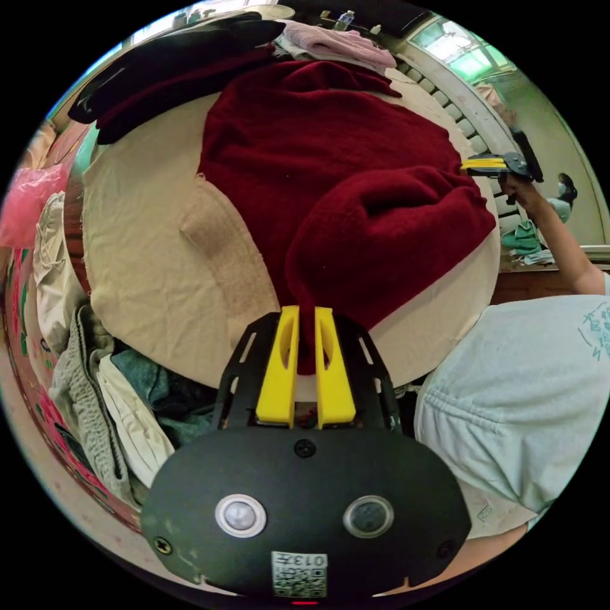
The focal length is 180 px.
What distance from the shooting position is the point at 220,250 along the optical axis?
0.182 meters

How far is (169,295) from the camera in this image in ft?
0.573

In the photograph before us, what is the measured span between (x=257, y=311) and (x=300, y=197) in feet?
0.491

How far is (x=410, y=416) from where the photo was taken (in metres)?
0.308

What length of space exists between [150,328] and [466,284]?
0.578 m

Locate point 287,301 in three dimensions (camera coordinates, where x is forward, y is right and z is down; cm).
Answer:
(20.1, -2.2, -0.9)

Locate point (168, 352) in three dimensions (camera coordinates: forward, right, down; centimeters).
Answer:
(17.8, -17.3, 5.4)

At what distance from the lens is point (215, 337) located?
193 millimetres

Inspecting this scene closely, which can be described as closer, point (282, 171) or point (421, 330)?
point (282, 171)

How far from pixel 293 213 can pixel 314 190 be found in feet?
0.159

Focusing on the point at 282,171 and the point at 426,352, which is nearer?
the point at 282,171

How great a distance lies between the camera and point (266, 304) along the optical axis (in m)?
0.199

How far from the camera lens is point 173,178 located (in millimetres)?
159

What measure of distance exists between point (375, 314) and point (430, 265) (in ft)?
0.419

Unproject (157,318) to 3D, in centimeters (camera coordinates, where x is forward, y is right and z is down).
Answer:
(17.2, -18.4, 1.1)

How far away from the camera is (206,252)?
0.590 feet

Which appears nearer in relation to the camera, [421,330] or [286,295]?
[286,295]

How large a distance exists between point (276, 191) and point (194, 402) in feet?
1.090

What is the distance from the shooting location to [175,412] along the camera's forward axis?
19.1 centimetres

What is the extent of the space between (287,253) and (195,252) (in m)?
0.111

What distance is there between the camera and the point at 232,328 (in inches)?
7.34
